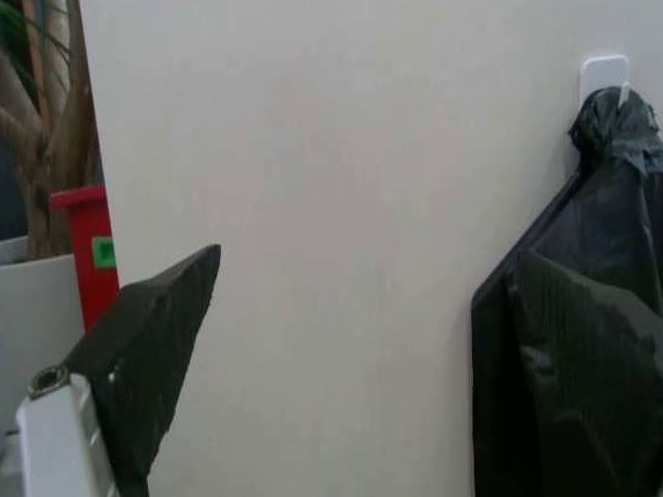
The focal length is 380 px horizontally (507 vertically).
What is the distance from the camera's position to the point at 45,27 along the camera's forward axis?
79.5cm

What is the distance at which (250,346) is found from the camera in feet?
1.61

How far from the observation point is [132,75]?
1.489 feet

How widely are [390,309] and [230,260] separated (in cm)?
20.7

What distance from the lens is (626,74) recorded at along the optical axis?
41.6cm

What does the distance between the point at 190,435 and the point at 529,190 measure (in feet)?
1.64

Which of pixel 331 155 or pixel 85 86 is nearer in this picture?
pixel 331 155

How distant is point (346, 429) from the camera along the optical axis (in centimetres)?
49.5

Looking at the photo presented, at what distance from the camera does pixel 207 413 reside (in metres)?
0.51

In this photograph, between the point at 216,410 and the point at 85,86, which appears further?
the point at 85,86

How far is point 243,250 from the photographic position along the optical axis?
474mm

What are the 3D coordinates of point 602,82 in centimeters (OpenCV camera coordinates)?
(30.6, -14.0, 41.7)

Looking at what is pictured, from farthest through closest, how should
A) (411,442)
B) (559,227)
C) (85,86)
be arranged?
(85,86), (411,442), (559,227)

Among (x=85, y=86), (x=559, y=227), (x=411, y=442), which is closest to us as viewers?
(x=559, y=227)

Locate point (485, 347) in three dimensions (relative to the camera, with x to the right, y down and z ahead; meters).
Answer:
(0.185, 0.089, 0.442)

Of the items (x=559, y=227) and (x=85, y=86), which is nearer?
(x=559, y=227)

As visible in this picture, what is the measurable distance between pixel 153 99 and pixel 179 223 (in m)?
0.12

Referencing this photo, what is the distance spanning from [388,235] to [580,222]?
20.6 centimetres

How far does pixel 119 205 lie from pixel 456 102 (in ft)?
1.39

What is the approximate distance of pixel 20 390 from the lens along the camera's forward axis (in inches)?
27.17

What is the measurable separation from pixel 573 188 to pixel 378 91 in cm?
23.7

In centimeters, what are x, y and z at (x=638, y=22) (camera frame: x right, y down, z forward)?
(33.9, -18.7, 40.9)

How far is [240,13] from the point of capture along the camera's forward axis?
1.433ft
